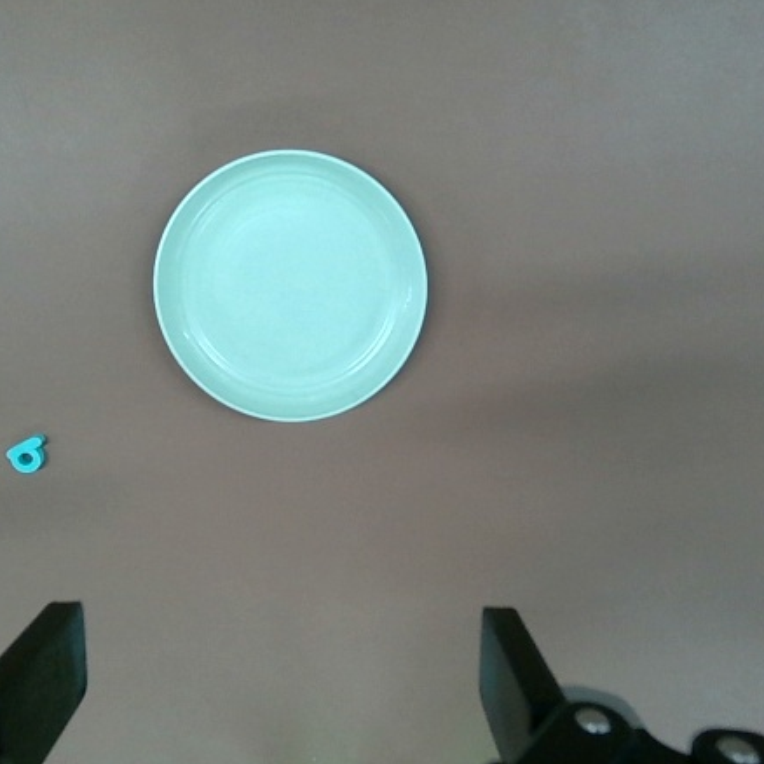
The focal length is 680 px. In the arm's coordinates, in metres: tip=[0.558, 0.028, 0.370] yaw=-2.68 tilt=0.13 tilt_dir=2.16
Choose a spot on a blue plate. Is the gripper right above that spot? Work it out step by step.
Blue plate: at (292, 269)
Spot straight below the gripper: (306, 336)
Offset right in the image ~ -0.009 m
Offset up in the image ~ 0.051 m
Image right, in the arm's axes = (cos(yaw), sin(yaw)) = (cos(-2.68), sin(-2.68)) = (-0.895, -0.445)
Image up, in the arm's axes = (-sin(yaw), cos(yaw)) = (0.445, -0.895)
Move = offset right * image right + offset up * image up = -0.009 * (-0.895, -0.445) + 0.051 * (0.445, -0.895) = (0.031, -0.042) m
Goal = tip + move = (0.558, 0.028) + (0.031, -0.042) = (0.589, -0.014) m
Length of the move = sqrt(0.031**2 + (-0.042)**2) = 0.052 m
Lined up (within 0.02 m)? 0.052 >= 0.02, so no
